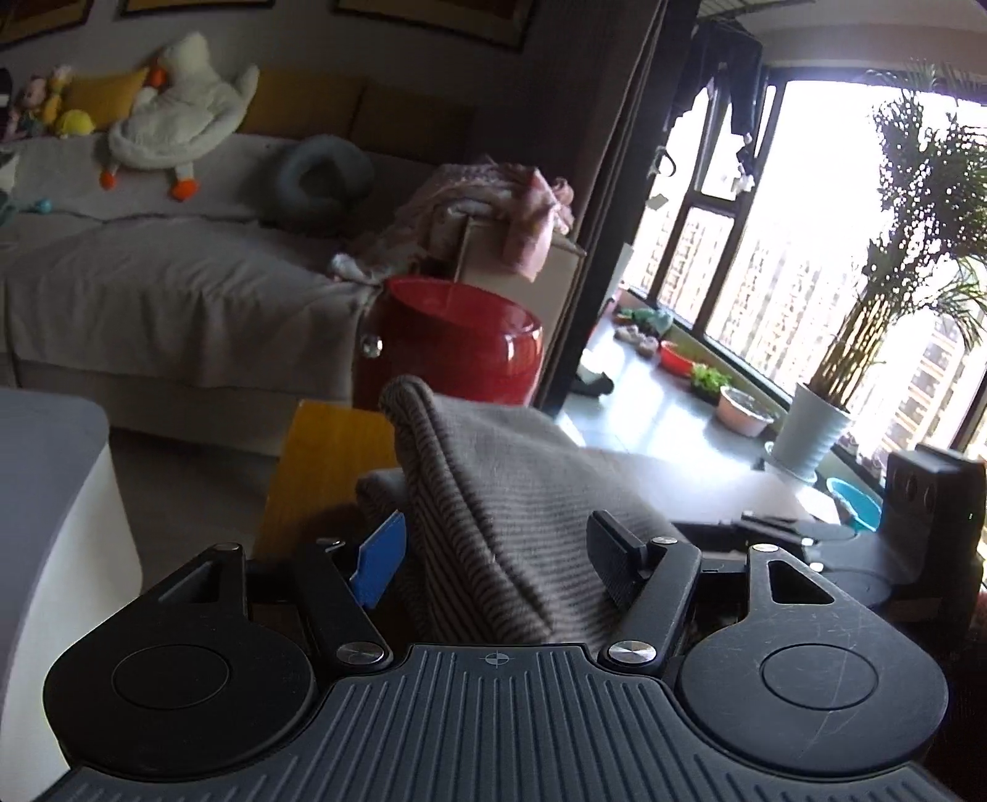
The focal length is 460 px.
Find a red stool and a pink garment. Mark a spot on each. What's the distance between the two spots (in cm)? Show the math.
Red stool: at (474, 346), depth: about 56.1 cm
Pink garment: at (426, 229), depth: about 87.1 cm
Gap in the image plane: about 30.3 cm
Depth gap = 87.1 - 56.1 = 31.0 cm
Total distance = sqrt(gap in the image plane^2 + depth gap^2) = sqrt(30.3^2 + 31.0^2) = 43.3 cm
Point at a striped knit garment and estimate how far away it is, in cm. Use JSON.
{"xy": [474, 530], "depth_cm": 14.5}
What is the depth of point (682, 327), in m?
3.134
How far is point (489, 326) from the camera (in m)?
0.577
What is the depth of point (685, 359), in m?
2.658
